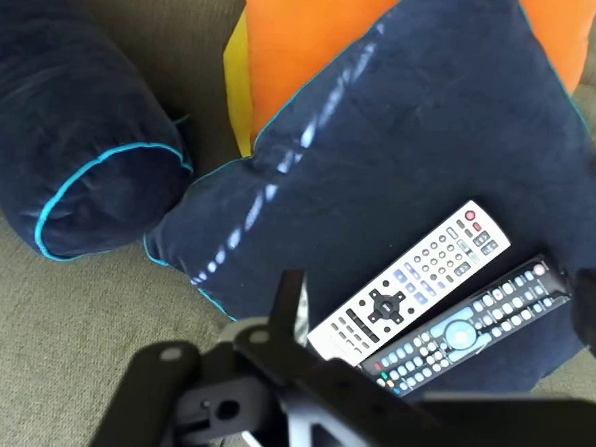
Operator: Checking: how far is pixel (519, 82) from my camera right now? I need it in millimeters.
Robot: about 388 mm
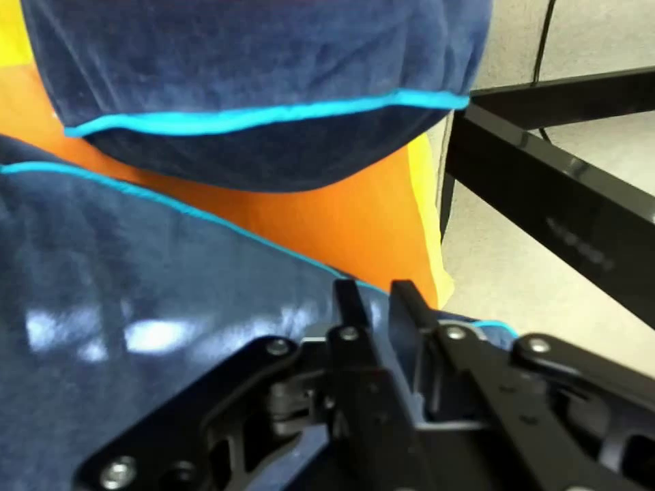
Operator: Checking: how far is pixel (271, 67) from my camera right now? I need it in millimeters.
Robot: about 129 mm
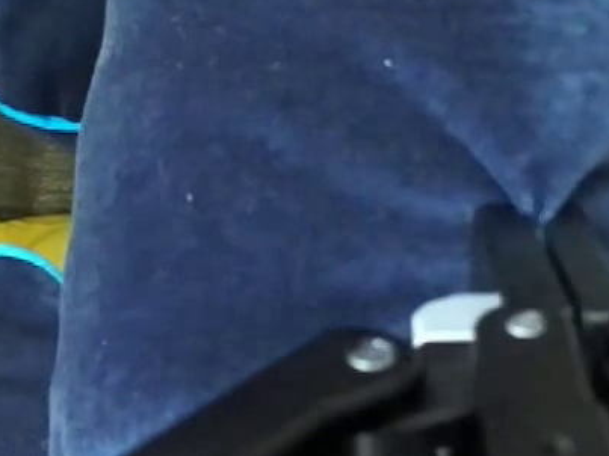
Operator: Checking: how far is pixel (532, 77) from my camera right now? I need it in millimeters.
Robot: about 158 mm
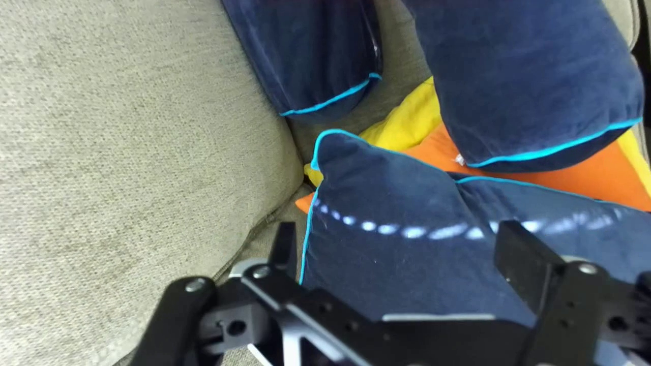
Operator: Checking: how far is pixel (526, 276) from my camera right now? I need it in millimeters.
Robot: about 137 mm
